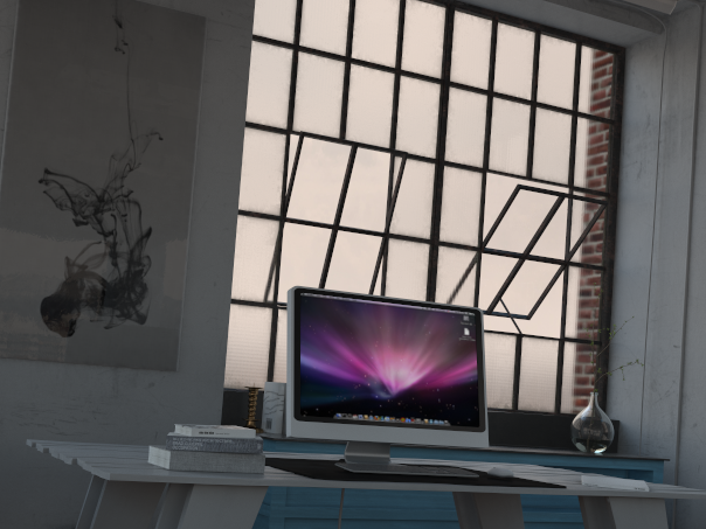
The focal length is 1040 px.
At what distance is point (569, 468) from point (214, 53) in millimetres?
2747

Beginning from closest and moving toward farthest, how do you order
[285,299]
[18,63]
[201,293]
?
[18,63] → [201,293] → [285,299]

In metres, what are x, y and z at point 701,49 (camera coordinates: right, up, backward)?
(1.94, 1.19, -5.90)

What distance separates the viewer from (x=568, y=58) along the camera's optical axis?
6.28 m

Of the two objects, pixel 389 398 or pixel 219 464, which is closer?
pixel 219 464

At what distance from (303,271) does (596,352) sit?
1945 millimetres

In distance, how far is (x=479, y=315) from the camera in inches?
139

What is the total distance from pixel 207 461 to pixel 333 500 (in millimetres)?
1889

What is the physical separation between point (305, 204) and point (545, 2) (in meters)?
1.80

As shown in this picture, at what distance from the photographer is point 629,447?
597 centimetres

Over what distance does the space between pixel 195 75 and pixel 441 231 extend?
1695mm

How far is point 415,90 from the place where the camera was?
5.76 m

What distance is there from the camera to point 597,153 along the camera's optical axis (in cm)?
634

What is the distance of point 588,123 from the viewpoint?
6.32 meters

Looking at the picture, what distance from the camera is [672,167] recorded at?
5.97 meters

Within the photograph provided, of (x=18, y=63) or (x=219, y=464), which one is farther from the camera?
(x=18, y=63)

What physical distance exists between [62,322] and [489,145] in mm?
2698

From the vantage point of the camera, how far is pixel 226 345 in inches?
188

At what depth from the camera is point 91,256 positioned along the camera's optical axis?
4.50 meters

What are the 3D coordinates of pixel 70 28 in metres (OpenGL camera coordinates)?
(-1.23, 1.03, -4.55)

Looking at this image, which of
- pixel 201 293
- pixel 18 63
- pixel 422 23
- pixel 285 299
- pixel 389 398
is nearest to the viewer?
pixel 389 398

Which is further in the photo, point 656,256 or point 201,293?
point 656,256

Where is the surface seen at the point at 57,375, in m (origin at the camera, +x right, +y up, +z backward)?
(-1.27, -0.48, -4.41)
